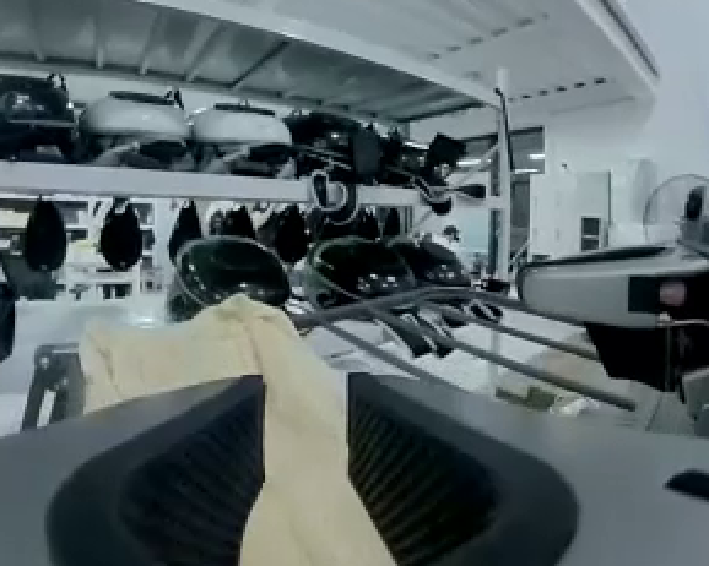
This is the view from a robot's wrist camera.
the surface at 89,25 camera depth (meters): 0.666
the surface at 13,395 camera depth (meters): 0.559
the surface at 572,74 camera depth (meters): 3.335
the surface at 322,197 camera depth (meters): 0.921
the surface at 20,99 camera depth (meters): 0.504
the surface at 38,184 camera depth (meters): 0.537
